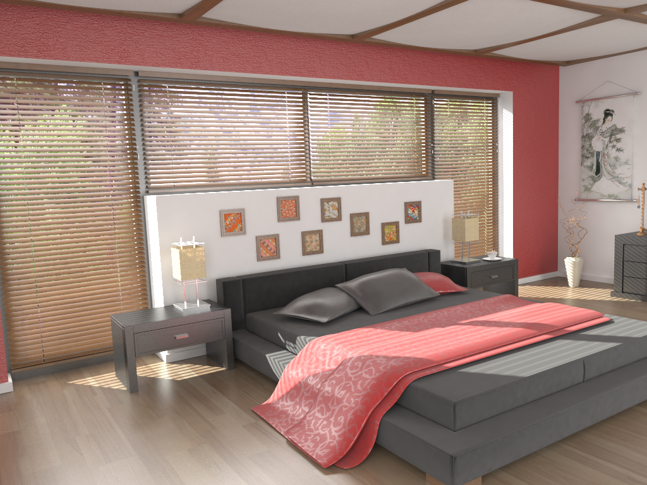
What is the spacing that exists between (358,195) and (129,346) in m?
2.30

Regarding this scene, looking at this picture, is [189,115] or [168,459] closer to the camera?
[168,459]

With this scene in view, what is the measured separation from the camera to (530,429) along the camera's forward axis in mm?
2422

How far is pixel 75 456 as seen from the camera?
2.69 metres

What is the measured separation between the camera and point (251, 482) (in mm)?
2400

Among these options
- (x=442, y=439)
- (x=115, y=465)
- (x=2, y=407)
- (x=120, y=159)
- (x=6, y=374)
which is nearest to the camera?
(x=442, y=439)

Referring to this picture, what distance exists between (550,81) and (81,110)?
16.2 ft

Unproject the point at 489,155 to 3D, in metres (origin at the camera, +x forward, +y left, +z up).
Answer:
(6.12, -1.82, 0.96)

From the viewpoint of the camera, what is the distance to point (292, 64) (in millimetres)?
4521

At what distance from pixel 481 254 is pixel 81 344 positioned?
4141 millimetres

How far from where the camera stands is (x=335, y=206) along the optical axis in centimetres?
473

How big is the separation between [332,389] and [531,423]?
940 millimetres

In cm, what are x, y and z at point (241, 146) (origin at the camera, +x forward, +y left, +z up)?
(455, 66, 78)

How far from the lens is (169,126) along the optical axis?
13.7 ft

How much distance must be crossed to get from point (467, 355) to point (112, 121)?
293cm

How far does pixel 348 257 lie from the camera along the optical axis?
4845mm

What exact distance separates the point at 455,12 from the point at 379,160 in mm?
1768

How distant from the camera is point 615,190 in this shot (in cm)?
593

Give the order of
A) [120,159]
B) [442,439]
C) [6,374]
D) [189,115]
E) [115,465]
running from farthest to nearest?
1. [189,115]
2. [120,159]
3. [6,374]
4. [115,465]
5. [442,439]

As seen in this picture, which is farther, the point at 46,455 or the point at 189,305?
the point at 189,305

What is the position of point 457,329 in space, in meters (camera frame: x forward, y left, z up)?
(3.30, -0.79, -0.51)

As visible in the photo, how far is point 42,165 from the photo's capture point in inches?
148

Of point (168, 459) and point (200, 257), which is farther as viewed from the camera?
point (200, 257)
